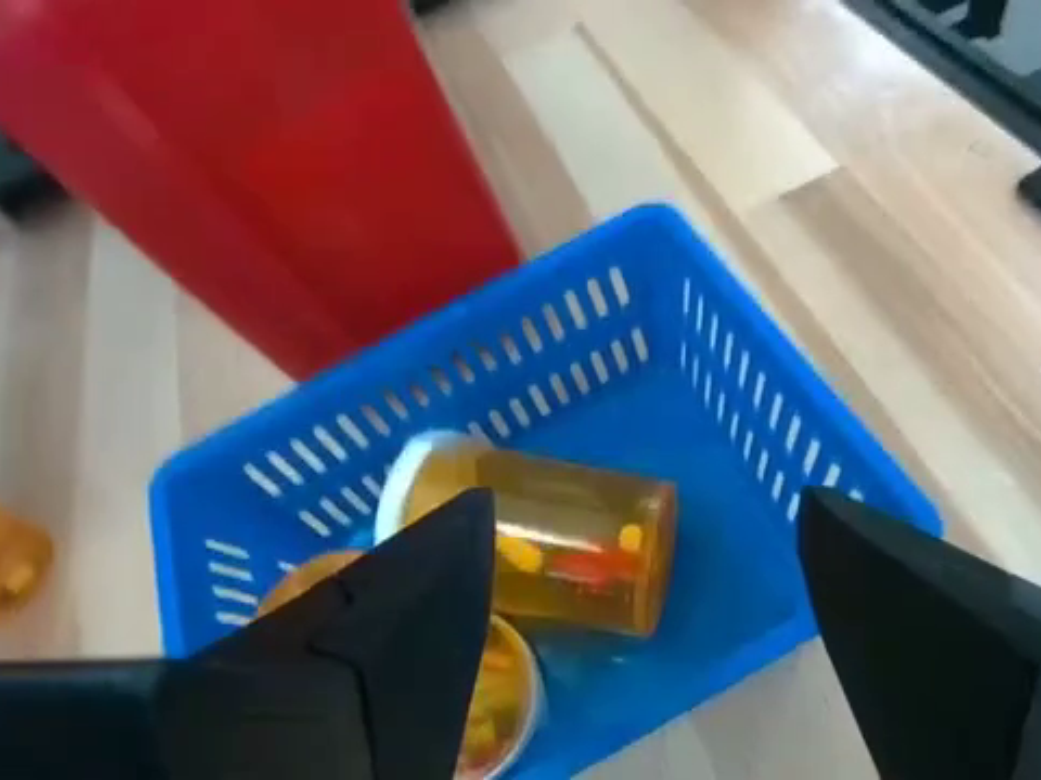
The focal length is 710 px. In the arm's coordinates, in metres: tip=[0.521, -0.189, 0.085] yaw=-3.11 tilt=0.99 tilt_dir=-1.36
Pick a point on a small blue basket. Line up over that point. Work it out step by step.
Small blue basket: at (610, 360)
Spot straight below the gripper: (724, 661)
Gap right in the image ≈ -0.023 m
Gap up in the image ≈ 0.085 m
Image right, in the arm's axes = (cos(yaw), sin(yaw)) = (cos(-3.11), sin(-3.11)) = (-1.000, -0.032)
Image up, in the arm's axes = (-sin(yaw), cos(yaw)) = (0.032, -1.000)
Move = gap right × image right + gap up × image up = -0.023 × (-1.000, -0.032) + 0.085 × (0.032, -1.000) = (0.026, -0.084) m
Goal = tip + move = (0.521, -0.189) + (0.026, -0.084) = (0.547, -0.273) m
Length of the move = √(0.026² + (-0.084)²) = 0.088 m
Lined up before the move (within 0.02 m)? 0.088 ≥ 0.02, so no
